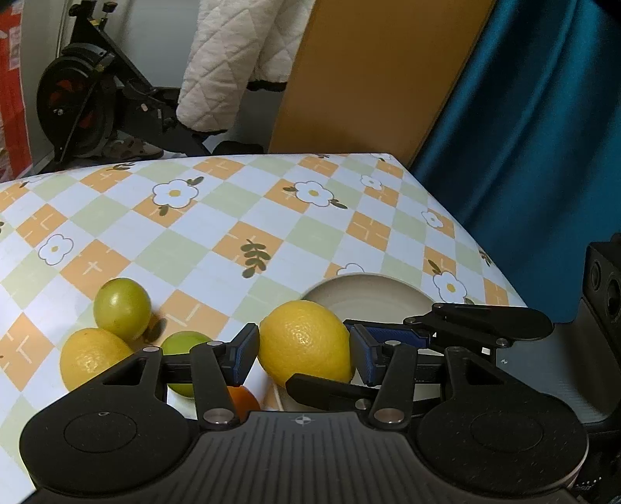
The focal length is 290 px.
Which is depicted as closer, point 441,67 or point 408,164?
point 441,67

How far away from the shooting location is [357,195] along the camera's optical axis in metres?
0.411

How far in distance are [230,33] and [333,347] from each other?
0.671m

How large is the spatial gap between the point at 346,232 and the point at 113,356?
0.283m

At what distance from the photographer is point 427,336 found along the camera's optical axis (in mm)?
158

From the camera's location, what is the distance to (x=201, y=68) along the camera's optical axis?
0.539m

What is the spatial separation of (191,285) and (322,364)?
150mm

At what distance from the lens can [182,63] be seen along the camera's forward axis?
888 mm

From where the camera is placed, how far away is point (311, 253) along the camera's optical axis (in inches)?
12.18

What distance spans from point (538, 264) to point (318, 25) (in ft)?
1.912

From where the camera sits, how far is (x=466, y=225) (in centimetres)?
56.4

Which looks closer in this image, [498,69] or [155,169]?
[155,169]

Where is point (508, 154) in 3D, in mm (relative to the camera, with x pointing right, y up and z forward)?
(397, 212, 433)

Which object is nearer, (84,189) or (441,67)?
(84,189)

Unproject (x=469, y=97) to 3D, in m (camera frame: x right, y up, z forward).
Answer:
(0.329, 0.330, 0.439)

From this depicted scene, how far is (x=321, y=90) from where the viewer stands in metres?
0.492

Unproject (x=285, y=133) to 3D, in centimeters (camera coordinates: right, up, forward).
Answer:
(-4.0, 27.3, 56.8)

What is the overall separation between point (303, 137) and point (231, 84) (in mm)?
232

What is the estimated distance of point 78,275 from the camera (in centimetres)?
20.7

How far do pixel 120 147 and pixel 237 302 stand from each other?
1.176m

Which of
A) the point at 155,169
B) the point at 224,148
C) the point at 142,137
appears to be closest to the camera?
the point at 155,169

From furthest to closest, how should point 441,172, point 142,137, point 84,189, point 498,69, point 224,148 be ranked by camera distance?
point 224,148 → point 142,137 → point 441,172 → point 498,69 → point 84,189

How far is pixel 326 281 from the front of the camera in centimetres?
25.2
